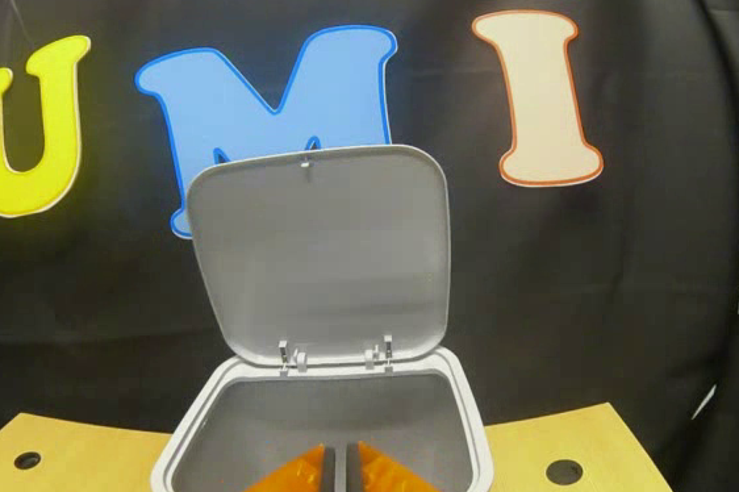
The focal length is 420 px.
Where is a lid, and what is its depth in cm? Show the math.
Position in the image: (317, 220)
Edge pixels: (199, 264), (448, 248)
Size in pixels = √((448 − 199)² + (264 − 248)²) = 250 px
True size ≈ 19.1 cm
Distance from the camera = focal length × true size ÷ size in pixels = 420 × 19.1 ÷ 250 = 32.1 cm
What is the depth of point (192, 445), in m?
0.26
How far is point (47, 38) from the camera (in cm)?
41.9
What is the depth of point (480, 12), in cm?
46.5
